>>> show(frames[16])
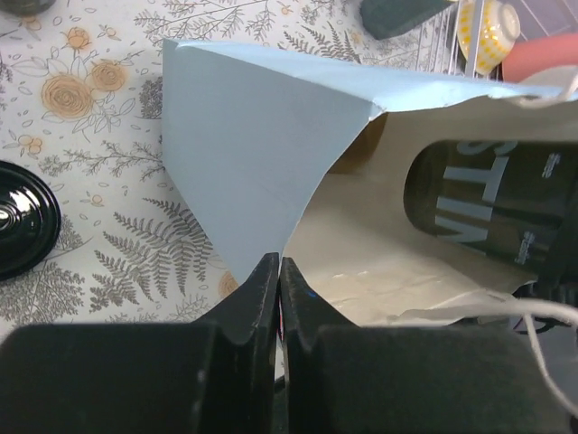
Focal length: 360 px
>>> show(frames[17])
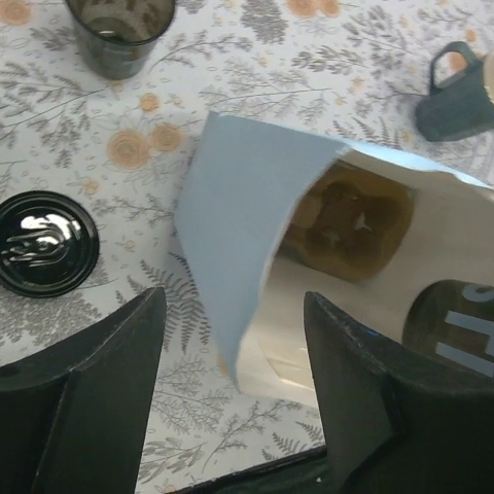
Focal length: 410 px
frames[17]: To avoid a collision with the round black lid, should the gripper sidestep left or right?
Right.
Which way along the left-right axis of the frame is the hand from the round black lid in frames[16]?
Right.
